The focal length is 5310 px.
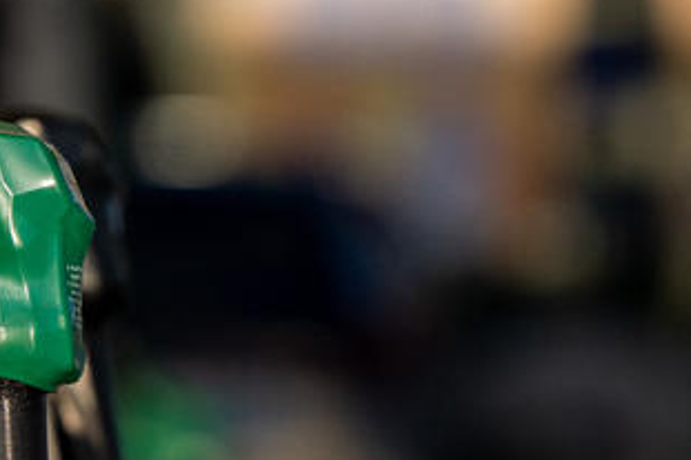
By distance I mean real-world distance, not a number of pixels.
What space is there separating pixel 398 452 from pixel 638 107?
2450cm

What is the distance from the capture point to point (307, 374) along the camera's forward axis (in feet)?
51.9

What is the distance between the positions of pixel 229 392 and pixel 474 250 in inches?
927

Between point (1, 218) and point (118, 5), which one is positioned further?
point (118, 5)

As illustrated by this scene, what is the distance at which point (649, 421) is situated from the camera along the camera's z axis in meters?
21.6

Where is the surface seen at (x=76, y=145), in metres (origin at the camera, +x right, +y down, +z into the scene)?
(-0.24, -0.07, 4.69)

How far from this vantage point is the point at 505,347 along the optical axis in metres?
28.5

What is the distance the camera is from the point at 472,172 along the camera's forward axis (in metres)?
39.3

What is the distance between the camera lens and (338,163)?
38.4 m

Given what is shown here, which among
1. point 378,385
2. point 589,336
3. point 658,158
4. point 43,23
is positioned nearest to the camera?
point 378,385

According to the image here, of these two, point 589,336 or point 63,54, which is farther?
point 589,336

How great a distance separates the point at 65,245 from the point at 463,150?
35890 mm

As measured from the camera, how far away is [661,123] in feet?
131

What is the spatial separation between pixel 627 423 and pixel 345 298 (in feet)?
16.6

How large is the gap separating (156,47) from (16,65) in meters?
17.1

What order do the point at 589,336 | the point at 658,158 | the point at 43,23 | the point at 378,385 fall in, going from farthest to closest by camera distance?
the point at 658,158, the point at 589,336, the point at 43,23, the point at 378,385

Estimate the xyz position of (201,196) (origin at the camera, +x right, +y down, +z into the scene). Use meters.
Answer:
(-0.48, -0.11, 17.54)

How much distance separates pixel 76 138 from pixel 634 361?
26.6 meters

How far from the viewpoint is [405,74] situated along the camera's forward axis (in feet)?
128

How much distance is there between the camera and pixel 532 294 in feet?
112

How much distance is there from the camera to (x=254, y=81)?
127 feet

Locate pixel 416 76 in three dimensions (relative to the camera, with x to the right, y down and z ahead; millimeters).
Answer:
(519, -1121, 38902)

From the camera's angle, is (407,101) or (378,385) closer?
(378,385)
